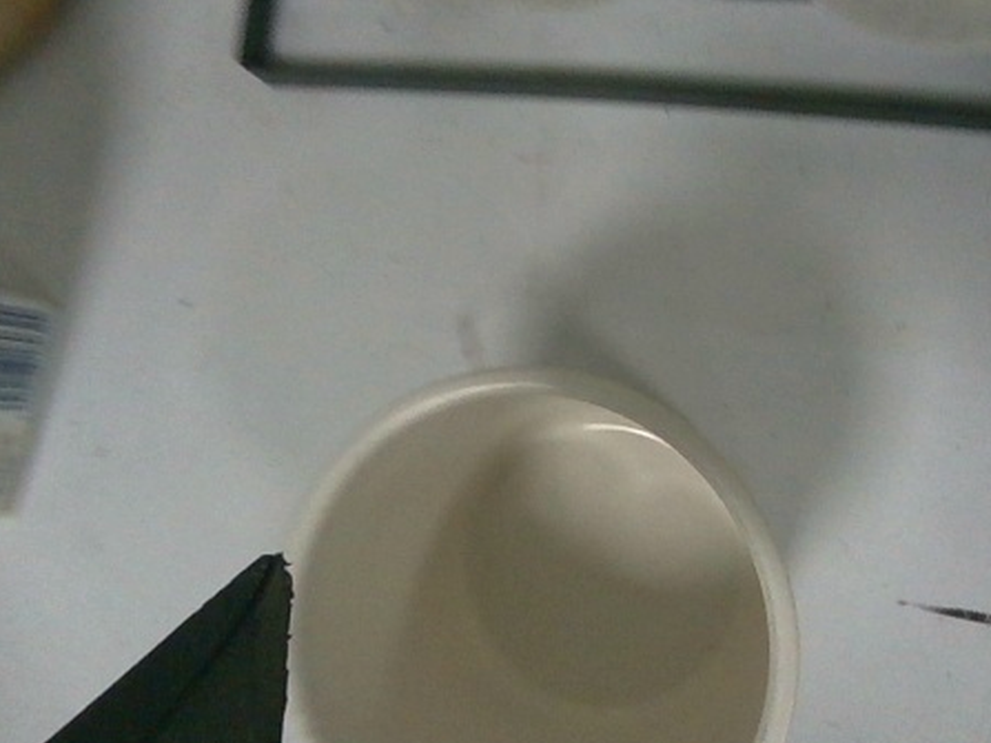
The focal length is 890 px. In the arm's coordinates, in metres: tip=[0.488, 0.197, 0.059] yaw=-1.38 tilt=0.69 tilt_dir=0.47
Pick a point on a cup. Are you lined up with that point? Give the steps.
Cup: pixel (544, 639)
Spot straight below the gripper: (688, 516)
Offset right in the picture: about -0.038 m
Offset up in the picture: about -0.032 m
Picture right, in the arm's axes = (cos(yaw), sin(yaw)) = (cos(-1.38), sin(-1.38)) = (0.190, -0.982)
Picture up, in the arm's axes = (-sin(yaw), cos(yaw)) = (0.982, 0.190)
Move = offset right * picture right + offset up * picture up = -0.038 * (0.190, -0.982) + (-0.032) * (0.982, 0.190) = (-0.039, 0.031) m
New position = tip + move = (0.488, 0.197) + (-0.039, 0.031) = (0.449, 0.228) m
Distance to move = sqrt((-0.039)^2 + 0.031^2) = 0.050 m
Lined up (within 0.02 m)? 0.050 >= 0.02, so no
